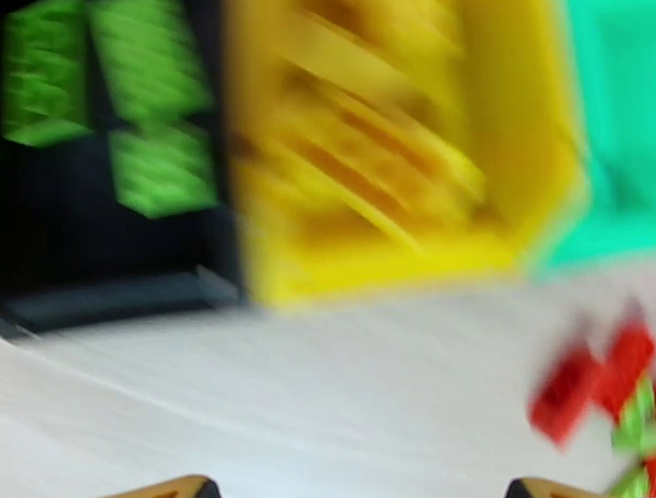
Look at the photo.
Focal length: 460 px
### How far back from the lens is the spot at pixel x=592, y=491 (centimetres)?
Around 28.3 cm.

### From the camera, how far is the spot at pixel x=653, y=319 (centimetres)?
27.4 cm or so.

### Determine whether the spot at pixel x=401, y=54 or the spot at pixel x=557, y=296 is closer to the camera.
The spot at pixel x=401, y=54 is closer to the camera.

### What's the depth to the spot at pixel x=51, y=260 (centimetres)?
Somewhere near 18.4 cm.

